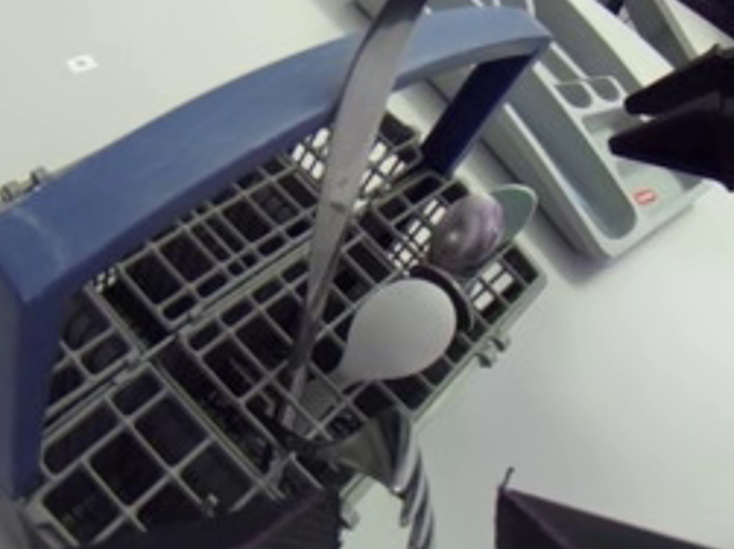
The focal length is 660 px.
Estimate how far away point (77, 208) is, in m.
0.095
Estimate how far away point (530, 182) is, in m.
0.515
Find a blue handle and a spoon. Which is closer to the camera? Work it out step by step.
Blue handle: pixel (153, 200), depth ≈ 10.1 cm
Spoon: pixel (396, 319), depth ≈ 19.7 cm
Compare the depths: 10.1 < 19.7
Answer: blue handle
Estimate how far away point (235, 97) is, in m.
0.116
